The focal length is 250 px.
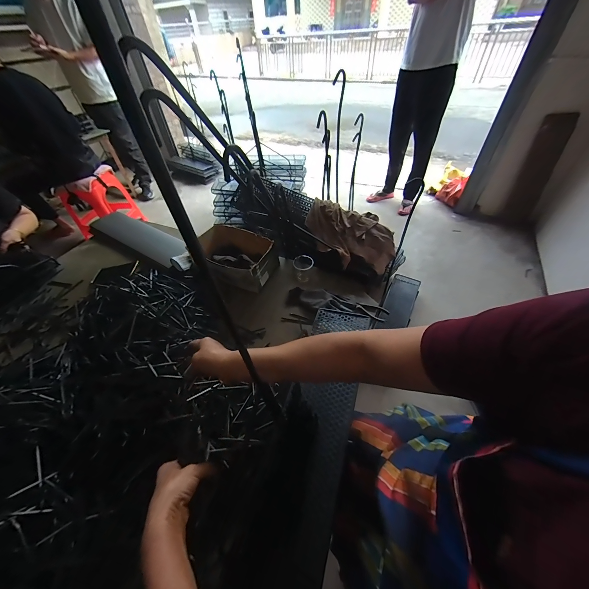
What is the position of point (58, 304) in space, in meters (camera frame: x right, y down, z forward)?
(-0.852, 0.037, 0.898)

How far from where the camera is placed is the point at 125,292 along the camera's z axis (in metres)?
0.78

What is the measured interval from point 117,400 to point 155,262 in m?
0.56

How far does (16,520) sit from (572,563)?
0.76 metres

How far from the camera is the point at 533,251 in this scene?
1634 millimetres

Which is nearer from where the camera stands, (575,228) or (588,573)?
(588,573)

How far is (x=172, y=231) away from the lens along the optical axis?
120.9cm

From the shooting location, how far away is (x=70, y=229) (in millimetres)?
2154

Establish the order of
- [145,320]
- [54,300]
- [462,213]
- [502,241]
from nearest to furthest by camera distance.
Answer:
1. [145,320]
2. [54,300]
3. [502,241]
4. [462,213]

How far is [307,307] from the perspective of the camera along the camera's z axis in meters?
0.80

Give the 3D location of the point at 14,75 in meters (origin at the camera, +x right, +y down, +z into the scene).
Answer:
(-1.529, -1.199, 1.361)

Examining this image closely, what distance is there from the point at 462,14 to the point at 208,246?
1786 millimetres

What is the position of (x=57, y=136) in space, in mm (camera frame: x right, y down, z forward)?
(-1510, -1010, 1589)

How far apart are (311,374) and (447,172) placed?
271.4 cm

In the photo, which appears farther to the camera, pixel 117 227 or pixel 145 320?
pixel 117 227

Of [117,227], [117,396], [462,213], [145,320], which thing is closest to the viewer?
[117,396]

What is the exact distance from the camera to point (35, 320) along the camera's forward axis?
837 mm

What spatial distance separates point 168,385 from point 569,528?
0.61 meters

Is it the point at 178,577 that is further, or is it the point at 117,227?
the point at 117,227

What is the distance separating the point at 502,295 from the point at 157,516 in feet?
6.10

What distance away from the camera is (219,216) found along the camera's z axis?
2.08m

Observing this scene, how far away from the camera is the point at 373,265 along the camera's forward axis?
84.5cm

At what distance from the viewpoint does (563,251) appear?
3.785 feet
